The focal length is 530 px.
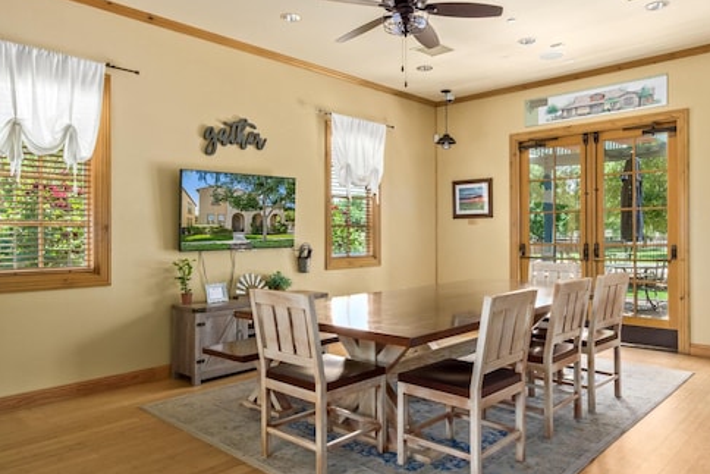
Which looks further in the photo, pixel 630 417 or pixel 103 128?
pixel 103 128

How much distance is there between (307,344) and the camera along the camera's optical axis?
2620 mm

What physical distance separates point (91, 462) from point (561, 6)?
177 inches

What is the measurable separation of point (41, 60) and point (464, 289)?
3.51 meters

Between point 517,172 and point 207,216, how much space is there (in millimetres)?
3728

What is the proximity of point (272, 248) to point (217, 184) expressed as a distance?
885 millimetres

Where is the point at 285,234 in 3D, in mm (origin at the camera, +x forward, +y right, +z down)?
(5466, -694, -32)

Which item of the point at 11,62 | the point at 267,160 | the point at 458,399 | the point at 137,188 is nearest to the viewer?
the point at 458,399

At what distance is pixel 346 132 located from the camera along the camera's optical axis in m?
6.01

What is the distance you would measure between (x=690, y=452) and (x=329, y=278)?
3.85 metres

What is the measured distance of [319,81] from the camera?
586cm

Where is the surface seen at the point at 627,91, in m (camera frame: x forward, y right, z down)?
(5.49, 2.94, -1.57)

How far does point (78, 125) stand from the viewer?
13.5 ft

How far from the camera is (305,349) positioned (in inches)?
104

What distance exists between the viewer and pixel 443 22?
448 cm

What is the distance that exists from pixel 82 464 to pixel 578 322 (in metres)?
2.98

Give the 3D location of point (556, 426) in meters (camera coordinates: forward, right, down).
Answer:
(3.26, 1.27, 1.19)

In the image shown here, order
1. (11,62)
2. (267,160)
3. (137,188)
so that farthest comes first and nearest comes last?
(267,160) > (137,188) > (11,62)

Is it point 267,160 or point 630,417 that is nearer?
point 630,417

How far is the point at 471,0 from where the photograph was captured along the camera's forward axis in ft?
13.3

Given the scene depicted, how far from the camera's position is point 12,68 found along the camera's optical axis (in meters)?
3.82

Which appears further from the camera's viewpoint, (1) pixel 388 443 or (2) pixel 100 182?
(2) pixel 100 182

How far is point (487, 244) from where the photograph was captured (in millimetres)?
6759
